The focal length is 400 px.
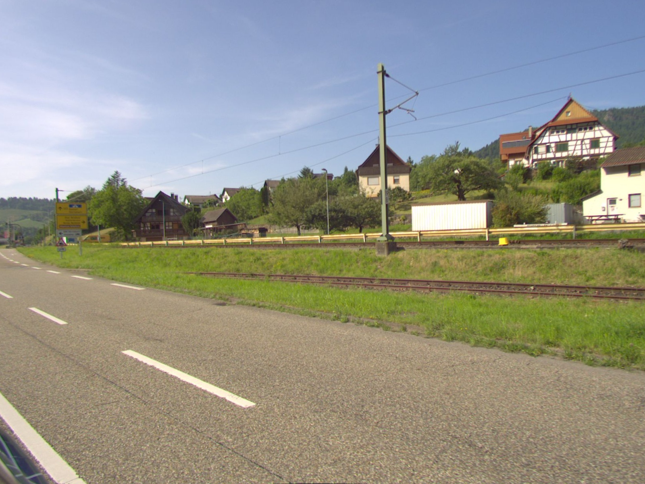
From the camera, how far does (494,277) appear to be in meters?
12.4

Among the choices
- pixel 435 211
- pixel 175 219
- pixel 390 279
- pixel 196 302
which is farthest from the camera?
pixel 175 219

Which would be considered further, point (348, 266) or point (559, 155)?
point (559, 155)

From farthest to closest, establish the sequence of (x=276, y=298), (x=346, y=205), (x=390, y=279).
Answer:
(x=346, y=205) > (x=390, y=279) > (x=276, y=298)

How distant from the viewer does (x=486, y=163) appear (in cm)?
4749

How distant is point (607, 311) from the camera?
7.60 meters

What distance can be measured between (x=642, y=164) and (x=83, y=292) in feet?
141

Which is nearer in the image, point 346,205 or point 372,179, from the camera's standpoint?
point 346,205

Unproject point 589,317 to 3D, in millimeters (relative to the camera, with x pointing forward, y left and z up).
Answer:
(6788, -4497, -1233)

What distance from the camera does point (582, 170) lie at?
177 ft

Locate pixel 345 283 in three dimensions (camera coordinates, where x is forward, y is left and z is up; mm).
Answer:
(14522, -842, -1448)

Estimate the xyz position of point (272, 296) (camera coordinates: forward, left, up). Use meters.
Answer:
(10.18, 1.26, -1.33)

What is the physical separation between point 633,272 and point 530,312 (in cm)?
521

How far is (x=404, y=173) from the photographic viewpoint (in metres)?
69.5

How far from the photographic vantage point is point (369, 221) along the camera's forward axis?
4760 centimetres

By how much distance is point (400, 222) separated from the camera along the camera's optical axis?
50.1 meters

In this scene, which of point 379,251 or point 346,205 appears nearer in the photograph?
point 379,251

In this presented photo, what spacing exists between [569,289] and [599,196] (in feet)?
112

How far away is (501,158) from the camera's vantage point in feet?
248

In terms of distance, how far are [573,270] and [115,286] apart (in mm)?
15692

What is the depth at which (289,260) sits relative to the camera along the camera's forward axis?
1865 cm

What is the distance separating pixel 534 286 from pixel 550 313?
3791 millimetres

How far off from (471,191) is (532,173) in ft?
57.6
